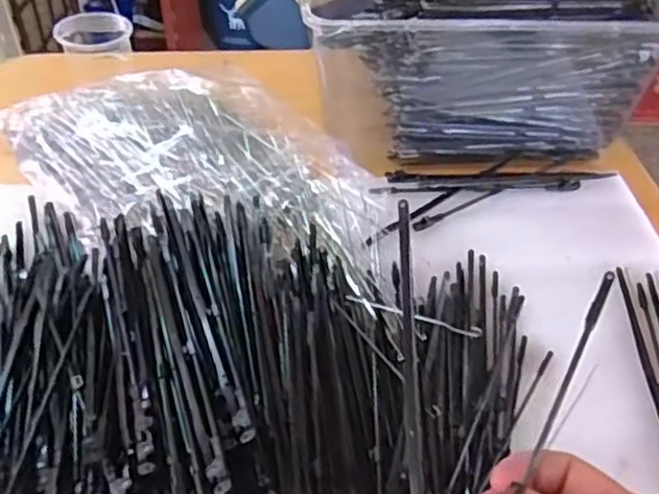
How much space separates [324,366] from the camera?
398mm

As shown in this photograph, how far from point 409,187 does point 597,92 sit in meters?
0.177

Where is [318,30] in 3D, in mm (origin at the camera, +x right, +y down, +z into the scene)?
(-6, -151, 489)

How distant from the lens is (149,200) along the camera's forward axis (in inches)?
19.39

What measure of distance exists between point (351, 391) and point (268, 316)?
66mm

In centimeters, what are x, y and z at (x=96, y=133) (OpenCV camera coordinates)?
(-17.7, -8.8, 55.2)

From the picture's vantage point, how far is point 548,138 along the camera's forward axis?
0.592 m

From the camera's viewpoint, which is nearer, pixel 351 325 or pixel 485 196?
pixel 351 325

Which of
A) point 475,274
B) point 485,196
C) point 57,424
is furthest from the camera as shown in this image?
point 485,196

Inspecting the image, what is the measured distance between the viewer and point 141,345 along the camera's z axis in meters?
0.383

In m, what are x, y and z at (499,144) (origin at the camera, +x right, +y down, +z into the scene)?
(0.149, -0.088, 0.593)

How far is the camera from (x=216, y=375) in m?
0.367

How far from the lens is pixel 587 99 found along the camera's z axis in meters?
0.562

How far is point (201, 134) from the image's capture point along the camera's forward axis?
0.558 meters

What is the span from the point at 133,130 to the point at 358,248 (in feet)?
0.662

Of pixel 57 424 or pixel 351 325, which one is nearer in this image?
pixel 57 424

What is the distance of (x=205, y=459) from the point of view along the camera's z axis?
0.328m

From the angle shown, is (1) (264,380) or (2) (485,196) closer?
(1) (264,380)

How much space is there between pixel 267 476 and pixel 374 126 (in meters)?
0.345

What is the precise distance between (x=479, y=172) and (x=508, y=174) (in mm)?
31

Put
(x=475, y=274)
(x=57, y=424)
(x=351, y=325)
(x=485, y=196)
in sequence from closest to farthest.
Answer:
(x=57, y=424) < (x=351, y=325) < (x=475, y=274) < (x=485, y=196)

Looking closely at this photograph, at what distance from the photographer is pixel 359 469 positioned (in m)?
0.355

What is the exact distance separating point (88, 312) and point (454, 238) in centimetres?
26.2
